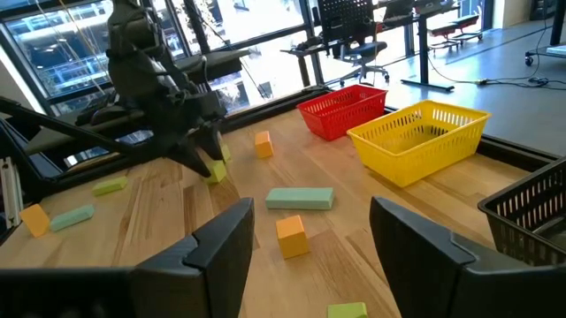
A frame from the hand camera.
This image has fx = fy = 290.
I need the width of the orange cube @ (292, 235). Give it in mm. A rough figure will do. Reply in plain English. To grasp the orange cube @ (292, 235), the gripper must open about 28 mm.
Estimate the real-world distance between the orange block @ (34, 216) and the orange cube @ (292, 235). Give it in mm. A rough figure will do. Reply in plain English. The distance from the orange block @ (34, 216) to the orange cube @ (292, 235) is 469 mm.
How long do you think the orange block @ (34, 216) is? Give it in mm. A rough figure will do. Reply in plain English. The physical length of the orange block @ (34, 216) comes to roughly 51 mm.
